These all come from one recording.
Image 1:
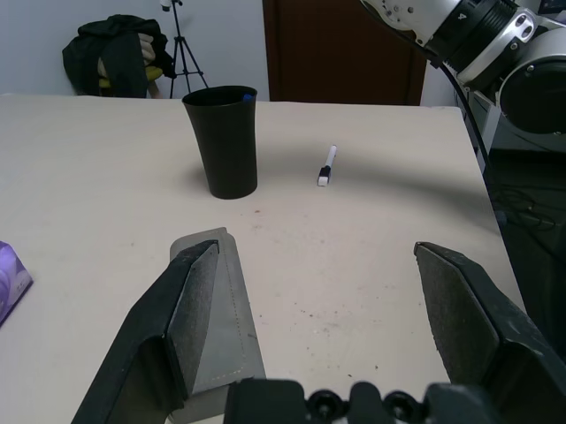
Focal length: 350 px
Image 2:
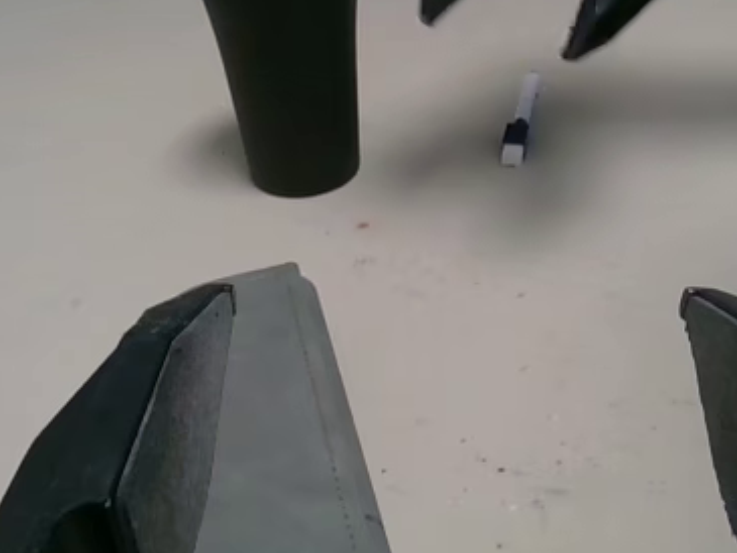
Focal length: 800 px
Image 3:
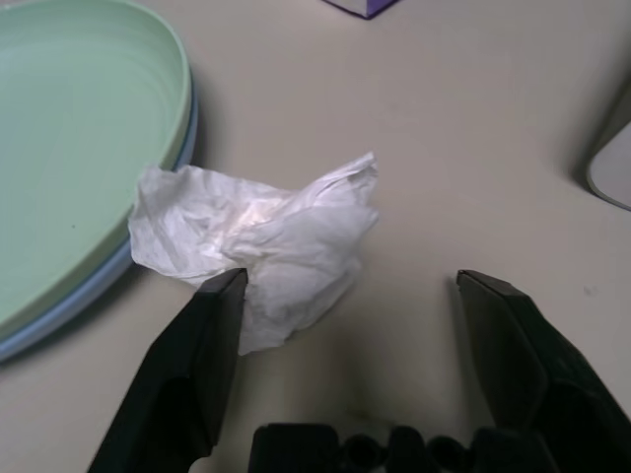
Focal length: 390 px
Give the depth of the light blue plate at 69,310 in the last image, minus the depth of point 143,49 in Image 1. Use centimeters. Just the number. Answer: -143
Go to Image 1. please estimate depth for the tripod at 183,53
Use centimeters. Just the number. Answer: 214
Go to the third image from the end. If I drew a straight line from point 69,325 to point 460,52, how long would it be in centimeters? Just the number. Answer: 39
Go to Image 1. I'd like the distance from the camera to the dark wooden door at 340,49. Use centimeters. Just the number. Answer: 194
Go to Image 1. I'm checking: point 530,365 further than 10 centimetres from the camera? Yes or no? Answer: No
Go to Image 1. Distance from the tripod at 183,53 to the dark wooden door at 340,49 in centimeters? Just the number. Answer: 97
